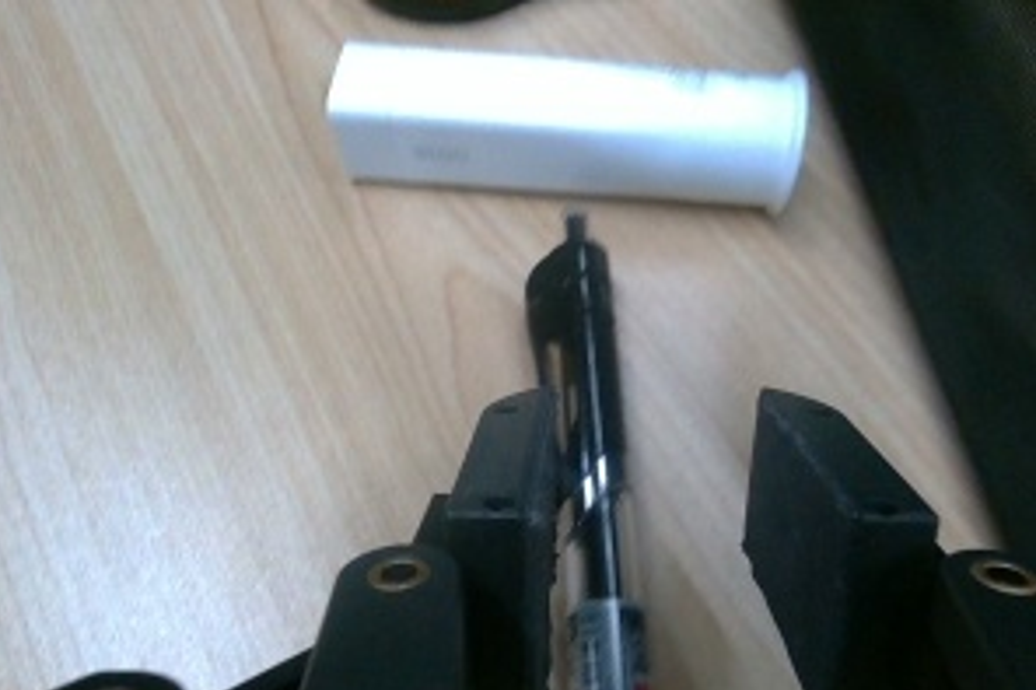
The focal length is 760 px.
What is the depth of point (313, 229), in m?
0.15
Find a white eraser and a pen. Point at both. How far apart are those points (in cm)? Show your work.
White eraser: pixel (526, 124), depth ≈ 14.2 cm
Pen: pixel (568, 288), depth ≈ 13.0 cm
Offset across the image ≈ 3.4 cm
Depth offset = 14.2 - 13.0 = 1.2 cm
Total distance = sqrt(offset across the image^2 + depth offset^2) = sqrt(3.4^2 + 1.2^2) = 3.6 cm
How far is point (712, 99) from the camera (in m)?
0.14
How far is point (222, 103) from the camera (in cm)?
16.3
